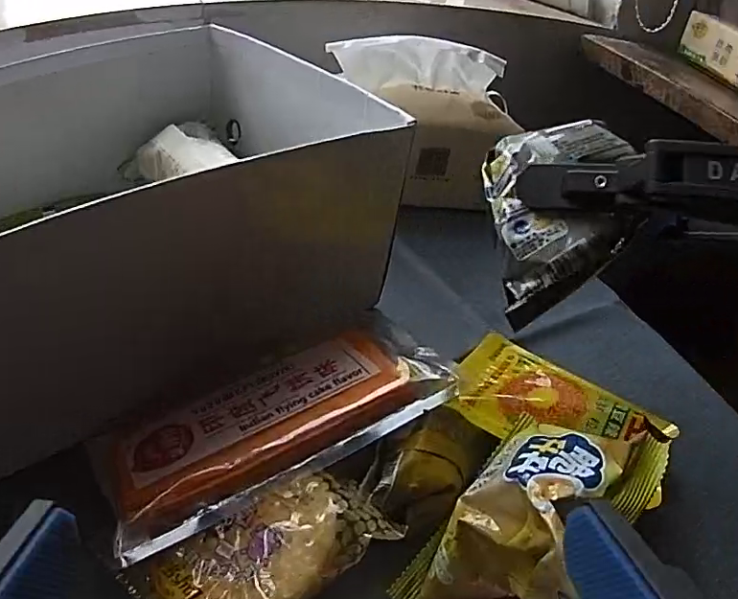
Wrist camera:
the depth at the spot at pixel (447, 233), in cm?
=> around 43.5 cm
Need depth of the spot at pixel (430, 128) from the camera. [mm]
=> around 412 mm
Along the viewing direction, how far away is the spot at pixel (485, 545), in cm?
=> around 20.3 cm
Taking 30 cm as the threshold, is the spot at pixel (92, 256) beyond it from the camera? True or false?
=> false
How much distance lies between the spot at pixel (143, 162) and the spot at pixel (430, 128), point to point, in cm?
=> around 20.1 cm
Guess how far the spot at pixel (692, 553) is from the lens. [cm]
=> around 25.2 cm
